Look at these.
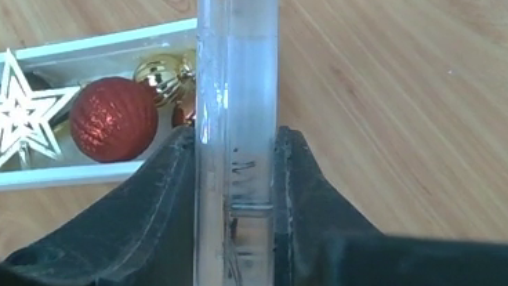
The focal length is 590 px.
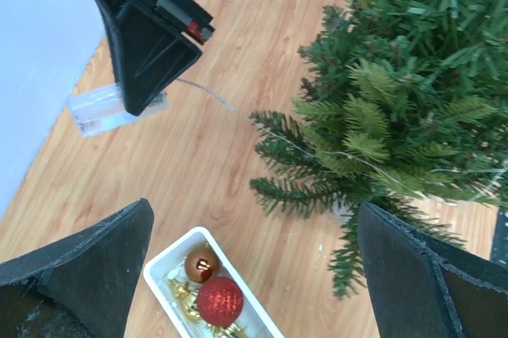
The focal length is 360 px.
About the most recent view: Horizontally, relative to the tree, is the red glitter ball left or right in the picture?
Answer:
Left.
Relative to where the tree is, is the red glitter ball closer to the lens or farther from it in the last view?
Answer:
Farther.
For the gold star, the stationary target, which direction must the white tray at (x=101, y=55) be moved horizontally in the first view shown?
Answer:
Left.
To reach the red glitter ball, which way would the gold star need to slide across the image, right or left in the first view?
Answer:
Right.
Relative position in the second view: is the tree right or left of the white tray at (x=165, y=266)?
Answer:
Right.
